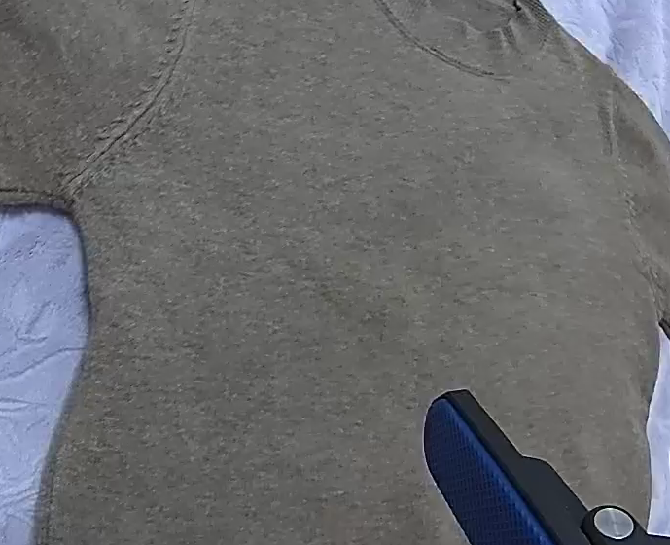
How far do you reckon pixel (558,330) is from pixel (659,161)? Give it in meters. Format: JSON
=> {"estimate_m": 0.202}
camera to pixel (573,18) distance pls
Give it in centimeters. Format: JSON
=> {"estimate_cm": 42.5}
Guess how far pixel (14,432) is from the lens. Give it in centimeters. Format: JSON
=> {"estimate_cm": 20.2}
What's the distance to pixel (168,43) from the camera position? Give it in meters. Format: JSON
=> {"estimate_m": 0.258}
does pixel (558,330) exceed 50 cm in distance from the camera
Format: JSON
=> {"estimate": false}
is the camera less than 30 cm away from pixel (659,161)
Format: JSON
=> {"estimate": false}
